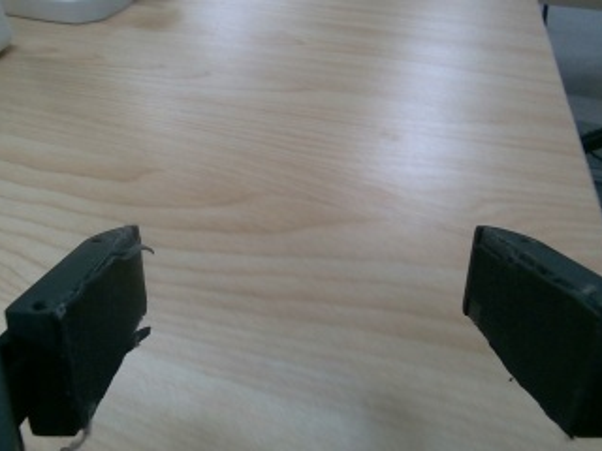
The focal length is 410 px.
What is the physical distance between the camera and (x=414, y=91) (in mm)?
250

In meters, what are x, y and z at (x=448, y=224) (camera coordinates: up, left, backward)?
(0.000, -0.061, -0.176)

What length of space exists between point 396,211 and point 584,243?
0.246 feet

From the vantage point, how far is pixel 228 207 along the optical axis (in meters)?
0.18

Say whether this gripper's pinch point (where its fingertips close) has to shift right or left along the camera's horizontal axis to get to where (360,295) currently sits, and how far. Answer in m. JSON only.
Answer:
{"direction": "right", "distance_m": 0.020}

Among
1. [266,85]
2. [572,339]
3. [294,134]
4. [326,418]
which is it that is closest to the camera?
[572,339]

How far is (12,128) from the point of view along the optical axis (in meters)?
0.21

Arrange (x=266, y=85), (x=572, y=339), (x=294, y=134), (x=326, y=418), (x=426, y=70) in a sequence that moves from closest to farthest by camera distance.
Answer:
1. (x=572, y=339)
2. (x=326, y=418)
3. (x=294, y=134)
4. (x=266, y=85)
5. (x=426, y=70)

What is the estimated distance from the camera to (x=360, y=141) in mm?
213

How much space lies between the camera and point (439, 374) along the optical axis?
13.1cm

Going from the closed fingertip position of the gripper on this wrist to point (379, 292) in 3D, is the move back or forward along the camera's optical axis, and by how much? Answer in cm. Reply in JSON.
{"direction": "forward", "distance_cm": 3.8}

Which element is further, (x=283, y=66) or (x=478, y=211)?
(x=283, y=66)

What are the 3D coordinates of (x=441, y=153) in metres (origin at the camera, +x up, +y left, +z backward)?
(0.036, -0.070, -0.210)

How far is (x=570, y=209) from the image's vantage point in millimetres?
185

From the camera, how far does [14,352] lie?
0.199ft

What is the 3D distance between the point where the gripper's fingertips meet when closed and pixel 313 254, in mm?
49

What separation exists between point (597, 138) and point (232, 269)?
1.24 m

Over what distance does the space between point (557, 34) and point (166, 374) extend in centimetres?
216.8

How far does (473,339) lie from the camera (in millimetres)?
140

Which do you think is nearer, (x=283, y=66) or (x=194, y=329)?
(x=194, y=329)

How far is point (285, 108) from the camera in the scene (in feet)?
0.76

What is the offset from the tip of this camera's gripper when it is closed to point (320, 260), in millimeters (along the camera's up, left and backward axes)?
(-7, -7, -47)

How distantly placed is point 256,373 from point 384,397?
39mm

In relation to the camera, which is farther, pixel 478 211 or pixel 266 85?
pixel 266 85

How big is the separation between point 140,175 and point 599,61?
1.96 m

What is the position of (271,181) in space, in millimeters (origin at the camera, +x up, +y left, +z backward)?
(21, 14, -189)

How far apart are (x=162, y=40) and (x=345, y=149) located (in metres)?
0.17
